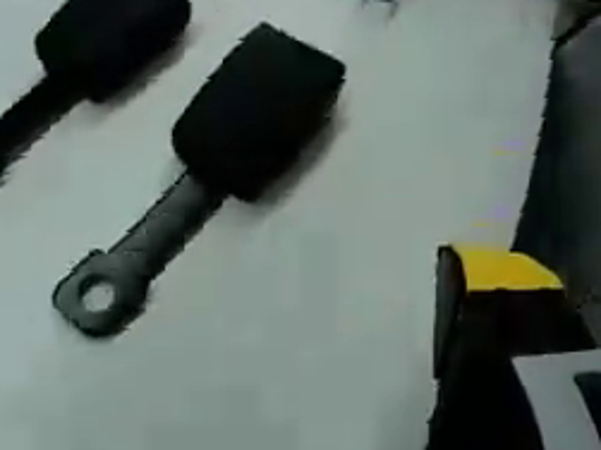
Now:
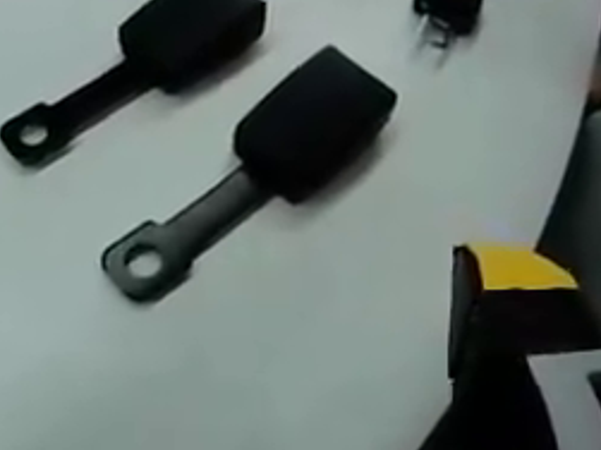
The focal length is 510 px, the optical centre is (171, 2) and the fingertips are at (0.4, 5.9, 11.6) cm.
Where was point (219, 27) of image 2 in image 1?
[141, 22]
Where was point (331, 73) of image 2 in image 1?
[268, 53]
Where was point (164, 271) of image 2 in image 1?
[118, 302]
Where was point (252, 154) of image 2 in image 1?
[195, 156]
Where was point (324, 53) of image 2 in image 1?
[257, 32]
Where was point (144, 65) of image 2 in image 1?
[68, 77]
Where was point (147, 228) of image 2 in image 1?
[95, 258]
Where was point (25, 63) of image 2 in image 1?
out of view
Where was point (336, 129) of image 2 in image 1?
[282, 114]
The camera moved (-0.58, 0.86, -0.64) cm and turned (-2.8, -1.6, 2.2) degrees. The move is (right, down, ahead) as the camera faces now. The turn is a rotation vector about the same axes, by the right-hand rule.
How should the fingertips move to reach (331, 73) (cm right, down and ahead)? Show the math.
Same point in image 1: (268, 53)
Lens distortion: too large to triangulate
Depth by eye ≈ 23.7 cm
Right of the camera ≈ 7.8 cm
Down from the camera ≈ 3.4 cm
Offset = (right, down, depth) − fingertips = (7.8, 3.4, 23.7) − (0.4, 5.9, 11.6) = (7.4, -2.5, 12.1) cm
Between the fingers? no
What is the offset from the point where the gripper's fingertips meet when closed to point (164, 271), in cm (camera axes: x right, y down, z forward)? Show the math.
Same point in image 1: (118, 302)
Lens distortion: too large to triangulate
Depth by eye ≈ 18.3 cm
Right of the camera ≈ -0.3 cm
Down from the camera ≈ 10.7 cm
Offset = (right, down, depth) − fingertips = (-0.3, 10.7, 18.3) − (0.4, 5.9, 11.6) = (-0.7, 4.8, 6.7) cm
Between the fingers? no
